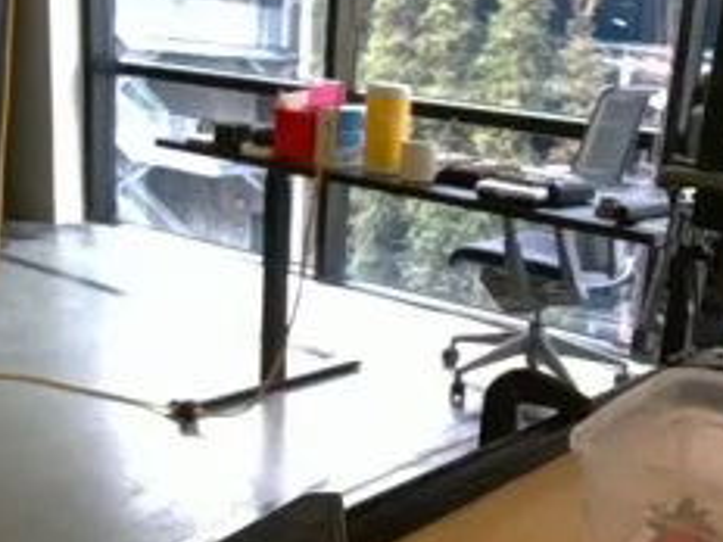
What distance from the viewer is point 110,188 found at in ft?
15.79

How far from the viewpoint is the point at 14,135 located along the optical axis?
4.62 metres

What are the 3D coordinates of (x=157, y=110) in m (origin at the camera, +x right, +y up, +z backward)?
(-0.843, 0.672, -4.597)

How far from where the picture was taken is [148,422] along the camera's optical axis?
2.81 metres

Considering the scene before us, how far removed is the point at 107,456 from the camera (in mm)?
2574

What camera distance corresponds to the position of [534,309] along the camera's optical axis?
300.2cm

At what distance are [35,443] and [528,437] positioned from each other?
2.21 m

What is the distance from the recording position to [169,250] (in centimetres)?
467.6

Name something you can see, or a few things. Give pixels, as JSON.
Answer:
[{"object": "clear tub", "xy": [721, 493]}]

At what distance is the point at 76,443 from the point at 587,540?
93.01 inches

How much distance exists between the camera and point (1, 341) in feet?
10.98

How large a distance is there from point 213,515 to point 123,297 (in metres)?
1.76

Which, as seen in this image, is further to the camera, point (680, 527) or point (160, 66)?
point (160, 66)

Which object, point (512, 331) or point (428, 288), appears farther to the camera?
point (428, 288)

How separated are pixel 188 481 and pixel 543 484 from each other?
1.96 m

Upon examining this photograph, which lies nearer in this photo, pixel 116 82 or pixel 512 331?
pixel 512 331

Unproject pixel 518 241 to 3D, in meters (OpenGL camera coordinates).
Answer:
(0.471, 0.086, -2.974)

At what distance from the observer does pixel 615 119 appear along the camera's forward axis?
9.353 ft
